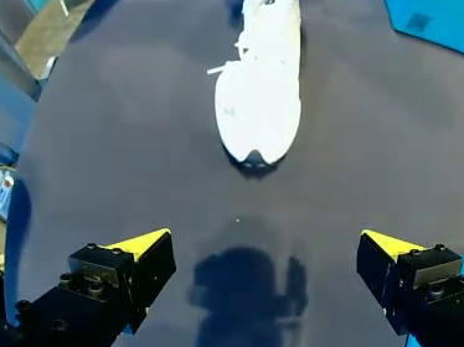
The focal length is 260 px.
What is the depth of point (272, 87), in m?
0.267
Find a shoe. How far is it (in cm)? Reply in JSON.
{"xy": [256, 96], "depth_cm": 26.6}
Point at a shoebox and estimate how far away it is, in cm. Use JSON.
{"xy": [427, 9], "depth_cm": 36.2}
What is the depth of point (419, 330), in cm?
4.9
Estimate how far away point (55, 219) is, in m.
0.274
